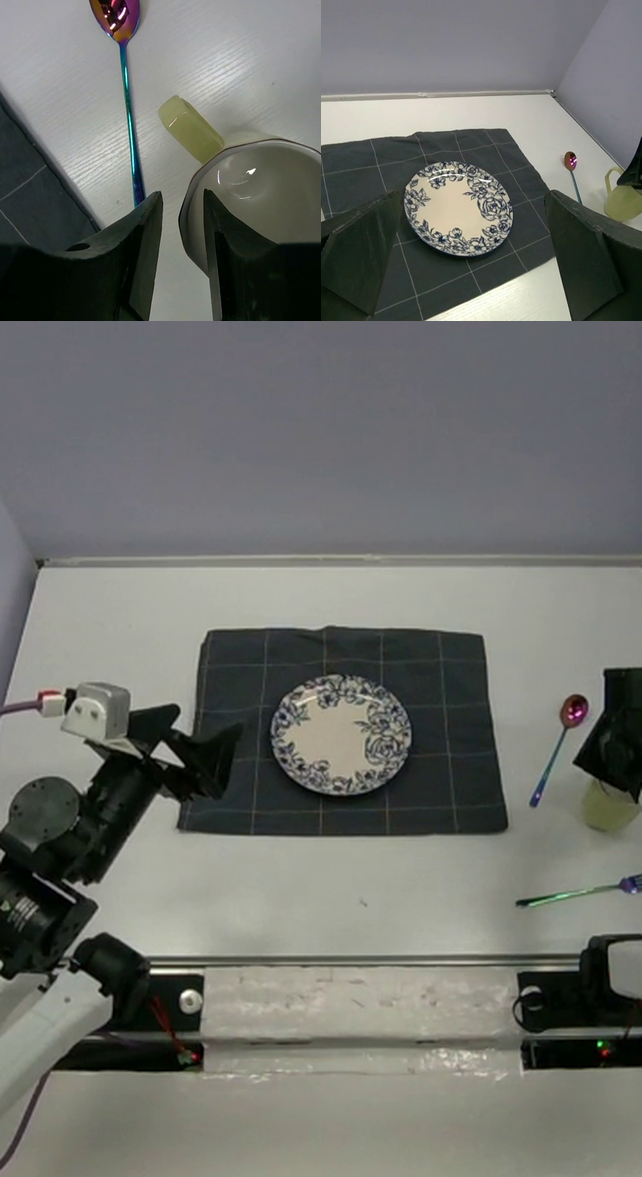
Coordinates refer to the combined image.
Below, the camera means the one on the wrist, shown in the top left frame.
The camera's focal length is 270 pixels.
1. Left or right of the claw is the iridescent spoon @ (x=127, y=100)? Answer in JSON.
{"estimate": "left"}
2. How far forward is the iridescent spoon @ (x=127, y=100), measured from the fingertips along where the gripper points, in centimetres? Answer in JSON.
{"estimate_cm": 10.8}
